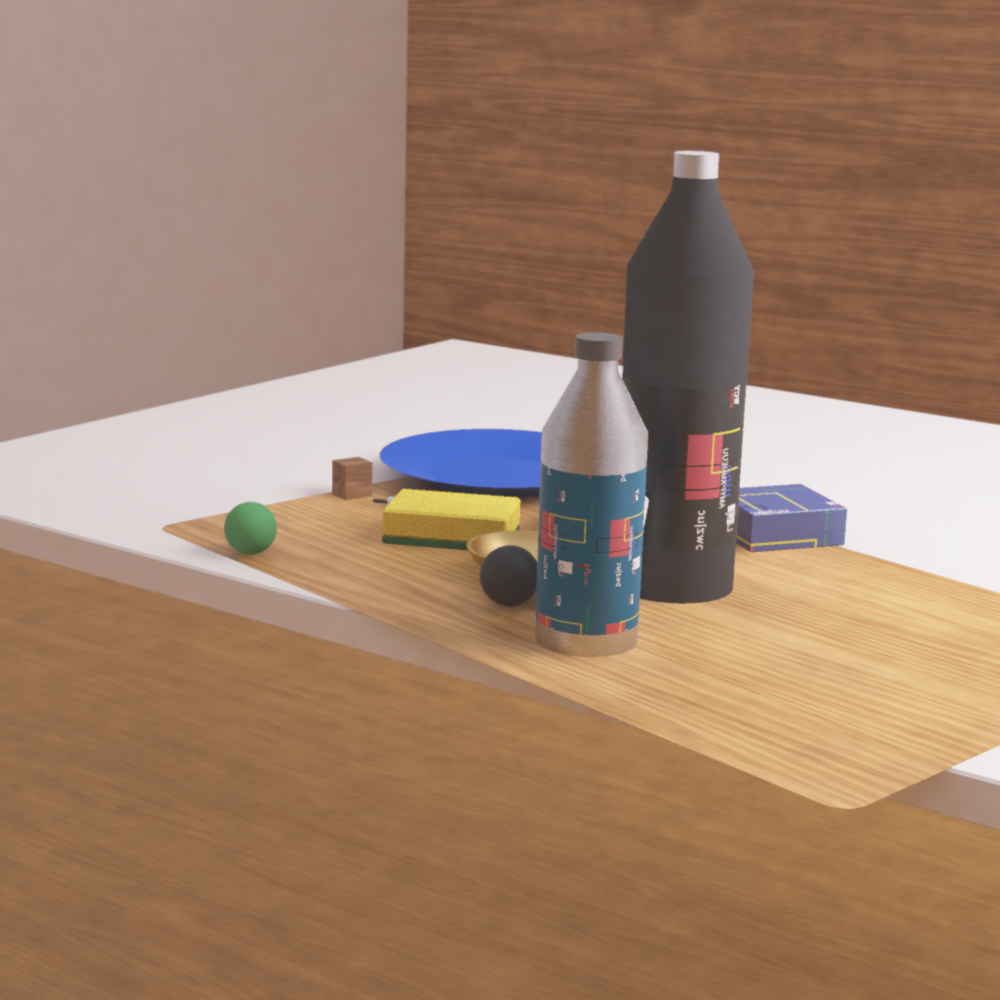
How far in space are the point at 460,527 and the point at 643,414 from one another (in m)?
0.200

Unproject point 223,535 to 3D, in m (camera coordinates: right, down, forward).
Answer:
(-0.215, 0.028, 1.425)

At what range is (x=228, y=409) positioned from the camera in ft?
6.062

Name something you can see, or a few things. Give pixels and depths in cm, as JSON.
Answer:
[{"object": "block", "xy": [352, 478], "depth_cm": 153.0}]

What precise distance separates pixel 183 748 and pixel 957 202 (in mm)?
2576

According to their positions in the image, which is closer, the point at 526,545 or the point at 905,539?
the point at 526,545

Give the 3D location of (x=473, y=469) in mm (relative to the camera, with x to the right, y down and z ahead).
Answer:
(-24, -27, 1626)

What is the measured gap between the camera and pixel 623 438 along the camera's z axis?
1.153m

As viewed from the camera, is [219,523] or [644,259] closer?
[644,259]

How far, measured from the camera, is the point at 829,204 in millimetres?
4570

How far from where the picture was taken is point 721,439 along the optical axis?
127.1 centimetres

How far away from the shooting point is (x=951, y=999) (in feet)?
6.634

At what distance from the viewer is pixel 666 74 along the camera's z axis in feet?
15.589

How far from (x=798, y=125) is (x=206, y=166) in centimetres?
149.0

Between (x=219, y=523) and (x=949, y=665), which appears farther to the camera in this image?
(x=219, y=523)

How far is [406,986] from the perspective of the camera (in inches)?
79.39

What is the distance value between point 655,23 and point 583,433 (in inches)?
149.52

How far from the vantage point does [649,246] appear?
125.4 centimetres
